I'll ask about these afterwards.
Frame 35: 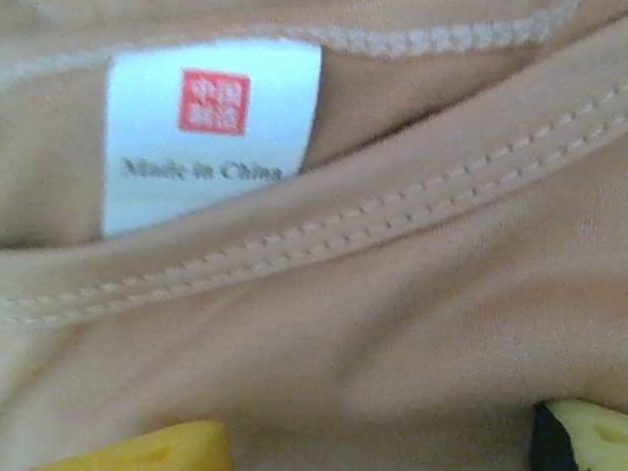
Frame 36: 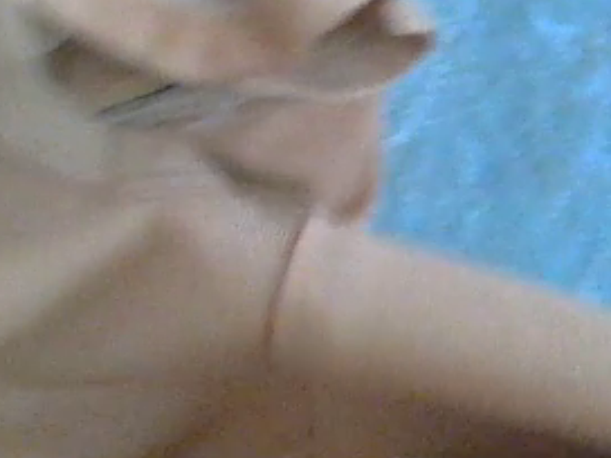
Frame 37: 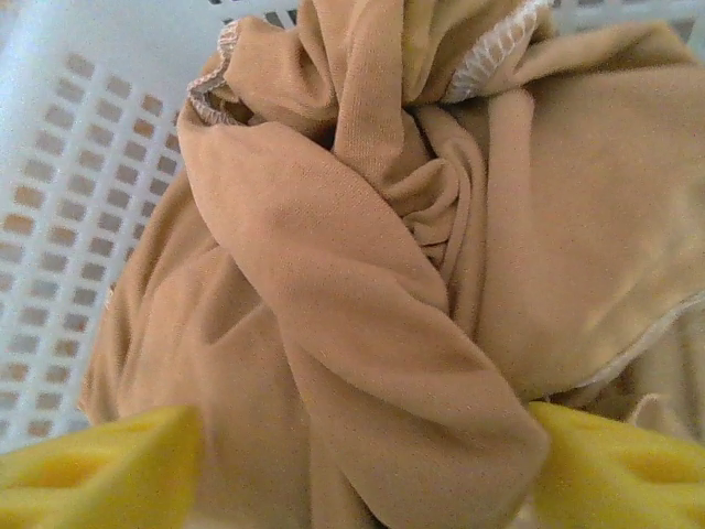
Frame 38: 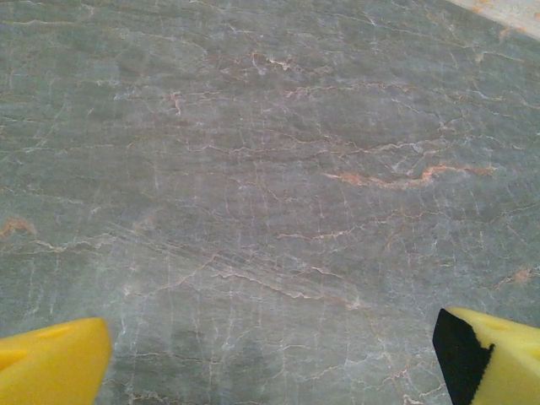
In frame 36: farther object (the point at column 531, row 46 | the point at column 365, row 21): the point at column 531, row 46
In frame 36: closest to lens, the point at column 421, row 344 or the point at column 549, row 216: the point at column 421, row 344
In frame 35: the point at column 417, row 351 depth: 95 millimetres
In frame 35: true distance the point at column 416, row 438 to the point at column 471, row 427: 8 millimetres
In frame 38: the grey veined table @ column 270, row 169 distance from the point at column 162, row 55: 136 millimetres
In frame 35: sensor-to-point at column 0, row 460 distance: 112 millimetres
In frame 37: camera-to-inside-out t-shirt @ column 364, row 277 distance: 78 millimetres
